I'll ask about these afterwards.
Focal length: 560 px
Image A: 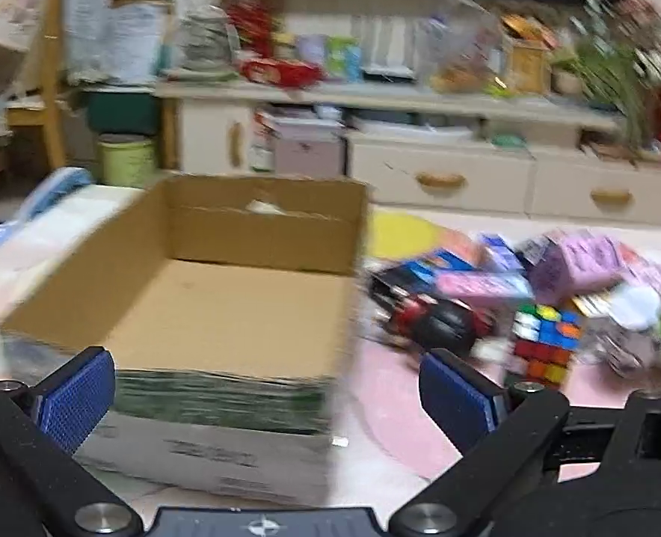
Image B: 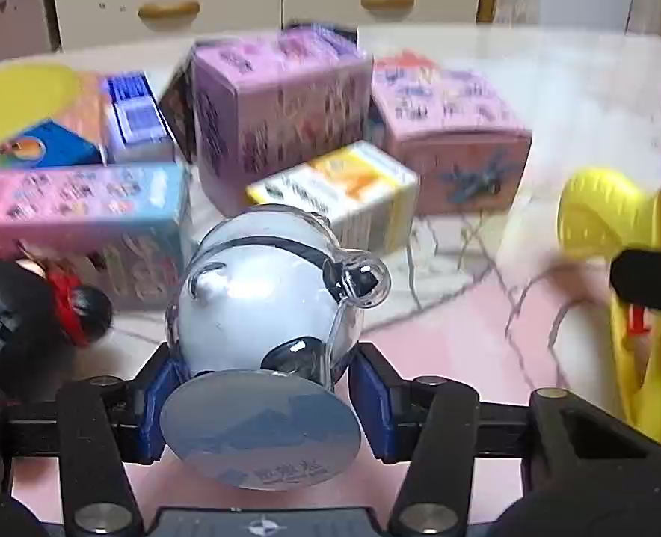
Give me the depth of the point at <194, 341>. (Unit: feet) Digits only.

0.4

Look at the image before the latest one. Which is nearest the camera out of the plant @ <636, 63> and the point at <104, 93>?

plant @ <636, 63>

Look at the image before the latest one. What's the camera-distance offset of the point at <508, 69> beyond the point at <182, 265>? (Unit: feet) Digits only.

3.1

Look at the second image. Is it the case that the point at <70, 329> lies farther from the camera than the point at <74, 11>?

No.

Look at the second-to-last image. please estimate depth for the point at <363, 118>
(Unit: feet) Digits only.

5.1

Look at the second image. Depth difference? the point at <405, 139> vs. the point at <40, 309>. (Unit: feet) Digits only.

0.3

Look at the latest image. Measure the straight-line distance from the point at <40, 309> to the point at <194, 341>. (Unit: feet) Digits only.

0.2

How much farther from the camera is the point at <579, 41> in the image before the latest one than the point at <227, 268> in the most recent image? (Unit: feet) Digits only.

4.3

